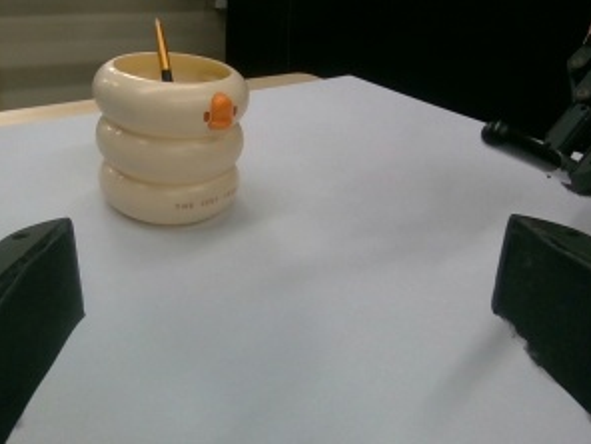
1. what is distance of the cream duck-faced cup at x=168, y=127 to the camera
25.8 cm
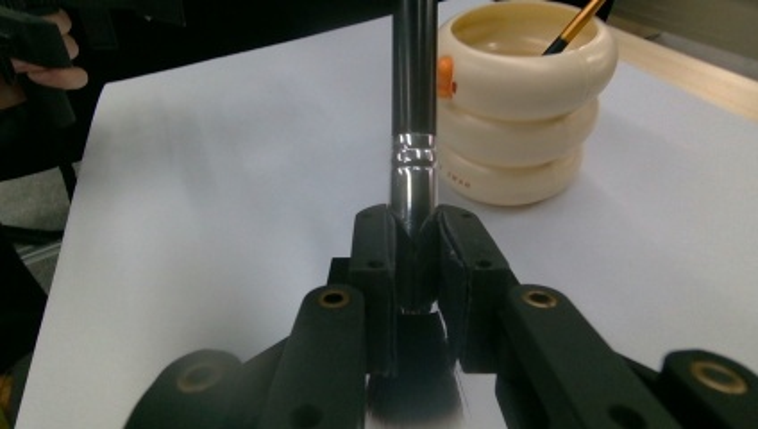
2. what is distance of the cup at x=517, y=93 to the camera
19.1 cm
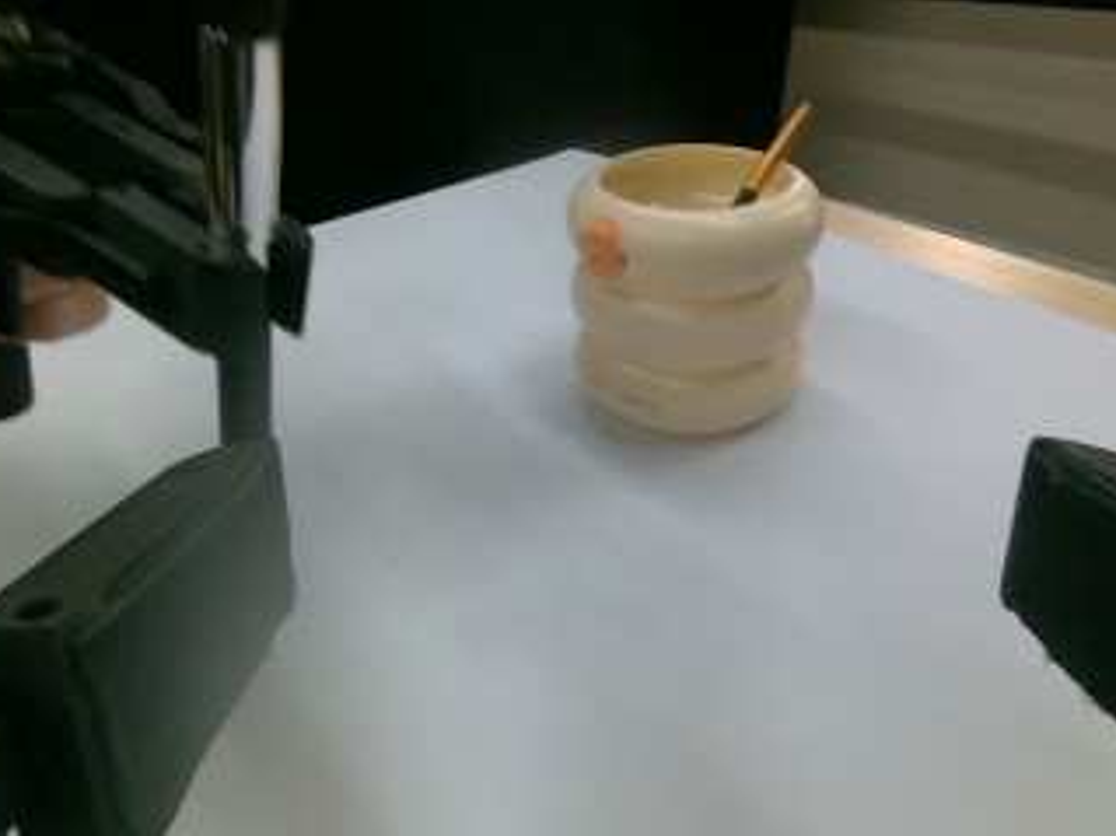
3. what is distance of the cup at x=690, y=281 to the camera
27.7 cm
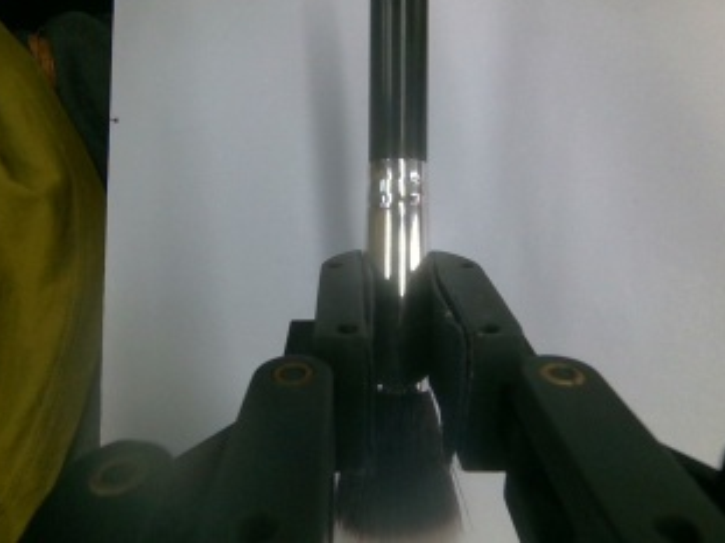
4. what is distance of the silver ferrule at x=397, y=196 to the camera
8.3 cm
